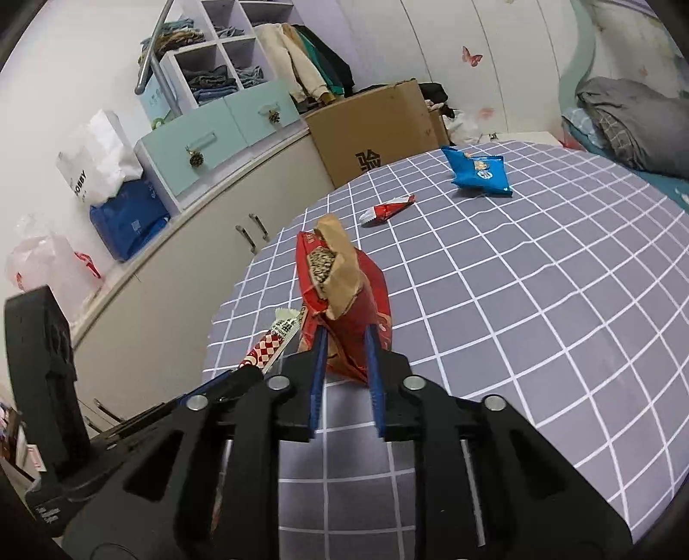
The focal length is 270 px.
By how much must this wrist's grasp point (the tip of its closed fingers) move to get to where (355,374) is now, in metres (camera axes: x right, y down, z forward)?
(0.004, 0.023, 0.008)

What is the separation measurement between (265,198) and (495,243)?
0.83 m

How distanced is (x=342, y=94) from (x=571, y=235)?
1.30m

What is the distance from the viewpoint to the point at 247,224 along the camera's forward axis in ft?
2.72

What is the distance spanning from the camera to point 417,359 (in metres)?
0.16

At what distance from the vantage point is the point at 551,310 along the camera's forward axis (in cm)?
13.5

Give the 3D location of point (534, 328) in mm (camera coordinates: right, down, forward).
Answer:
(119, 39, 134)

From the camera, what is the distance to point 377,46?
1.17 metres

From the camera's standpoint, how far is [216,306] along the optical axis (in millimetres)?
732

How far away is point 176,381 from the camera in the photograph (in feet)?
1.96

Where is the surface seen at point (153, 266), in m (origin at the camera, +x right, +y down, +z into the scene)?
(-0.505, 0.002, 0.565)

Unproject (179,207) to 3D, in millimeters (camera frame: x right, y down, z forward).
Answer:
(-534, -187, 719)

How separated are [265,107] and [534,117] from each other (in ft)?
4.79

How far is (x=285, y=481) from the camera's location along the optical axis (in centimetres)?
11.7

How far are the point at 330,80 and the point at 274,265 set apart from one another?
1165mm

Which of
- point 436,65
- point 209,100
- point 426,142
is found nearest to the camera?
point 209,100

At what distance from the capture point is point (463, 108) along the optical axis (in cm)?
125.8

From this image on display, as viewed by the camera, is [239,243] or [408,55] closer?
[239,243]

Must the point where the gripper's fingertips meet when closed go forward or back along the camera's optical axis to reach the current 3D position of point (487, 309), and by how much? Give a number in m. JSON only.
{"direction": "forward", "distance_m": 0.032}

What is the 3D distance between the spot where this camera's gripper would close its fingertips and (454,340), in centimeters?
7.4

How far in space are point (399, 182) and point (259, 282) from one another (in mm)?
244

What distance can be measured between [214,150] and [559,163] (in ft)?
3.18

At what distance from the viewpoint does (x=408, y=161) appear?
1.423ft

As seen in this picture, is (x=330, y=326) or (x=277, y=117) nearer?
(x=330, y=326)

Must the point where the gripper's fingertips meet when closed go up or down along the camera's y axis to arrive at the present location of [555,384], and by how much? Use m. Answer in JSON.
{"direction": "down", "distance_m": 0.029}

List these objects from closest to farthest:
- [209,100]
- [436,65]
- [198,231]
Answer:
[198,231] < [209,100] < [436,65]

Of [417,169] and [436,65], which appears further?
[436,65]
